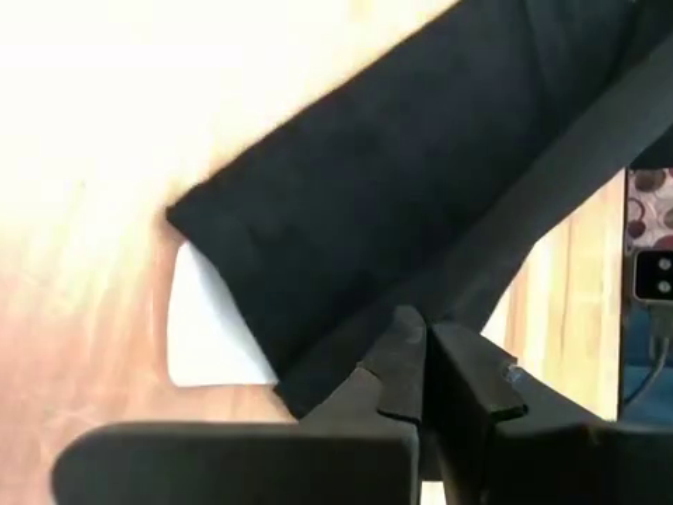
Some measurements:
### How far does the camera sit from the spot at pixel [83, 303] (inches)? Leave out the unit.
4.3

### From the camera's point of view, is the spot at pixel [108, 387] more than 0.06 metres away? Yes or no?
yes

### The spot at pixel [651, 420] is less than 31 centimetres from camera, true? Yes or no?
no

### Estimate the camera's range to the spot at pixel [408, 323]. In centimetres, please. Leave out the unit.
9.3

